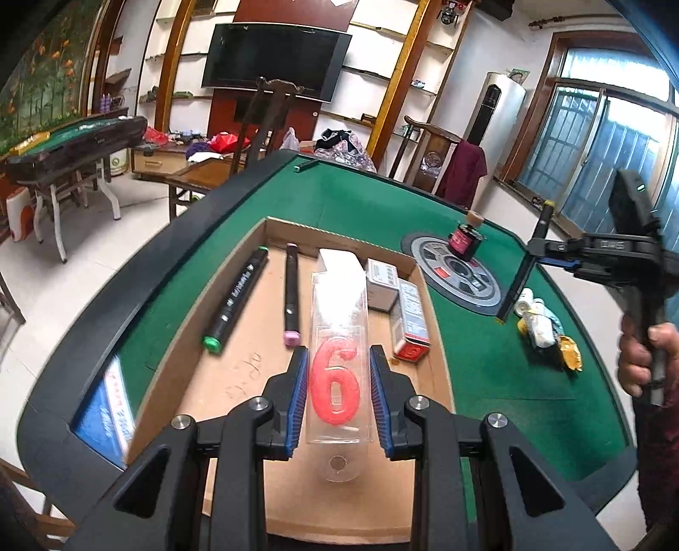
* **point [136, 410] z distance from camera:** 5.1in.
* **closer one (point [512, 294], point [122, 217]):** Point [512, 294].
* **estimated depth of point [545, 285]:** 21.7in.
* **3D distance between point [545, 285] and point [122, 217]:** 92.6in.
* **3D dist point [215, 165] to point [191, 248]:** 48.9in.
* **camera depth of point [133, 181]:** 70.2in.
